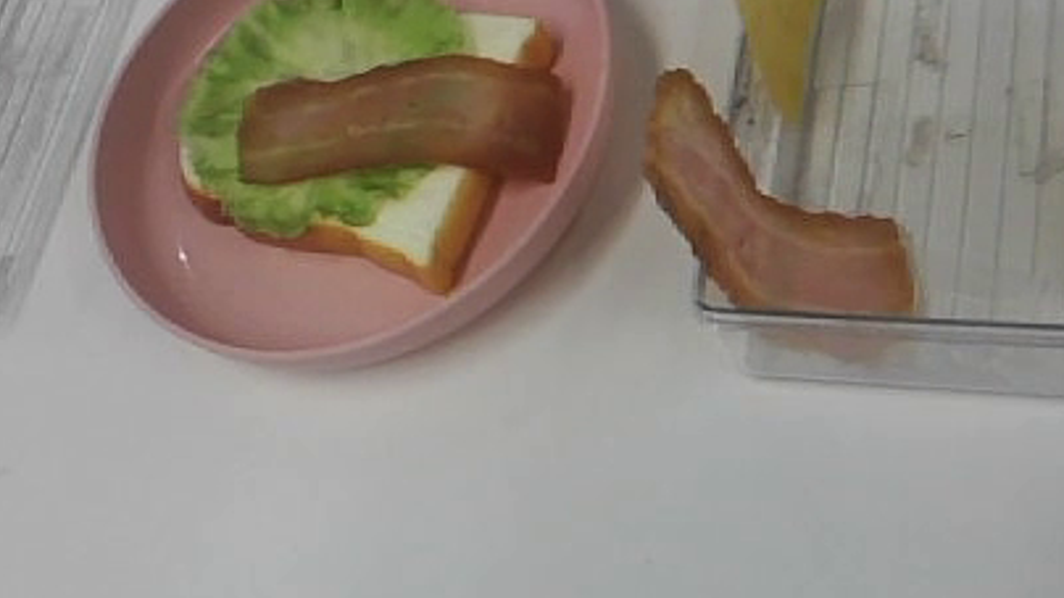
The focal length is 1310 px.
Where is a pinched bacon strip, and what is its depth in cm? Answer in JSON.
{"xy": [456, 109], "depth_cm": 45.7}
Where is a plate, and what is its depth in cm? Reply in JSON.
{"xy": [230, 293], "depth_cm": 48.6}
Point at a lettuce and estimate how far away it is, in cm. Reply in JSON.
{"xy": [356, 19], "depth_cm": 49.8}
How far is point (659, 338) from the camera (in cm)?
43.7
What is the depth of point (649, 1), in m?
0.50
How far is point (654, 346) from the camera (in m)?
0.44
